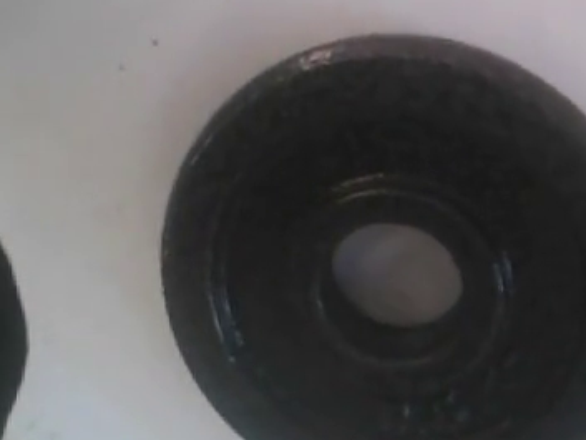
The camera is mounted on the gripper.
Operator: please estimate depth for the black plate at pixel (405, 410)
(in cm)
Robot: Somewhere near 15 cm.
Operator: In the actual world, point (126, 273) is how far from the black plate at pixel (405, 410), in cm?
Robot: I'd say 6 cm.
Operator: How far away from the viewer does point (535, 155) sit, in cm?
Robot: That's 14 cm.
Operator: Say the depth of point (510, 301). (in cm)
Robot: The depth is 15 cm.
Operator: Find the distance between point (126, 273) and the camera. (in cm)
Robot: Maybe 17 cm.
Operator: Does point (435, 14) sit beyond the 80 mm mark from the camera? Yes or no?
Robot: Yes
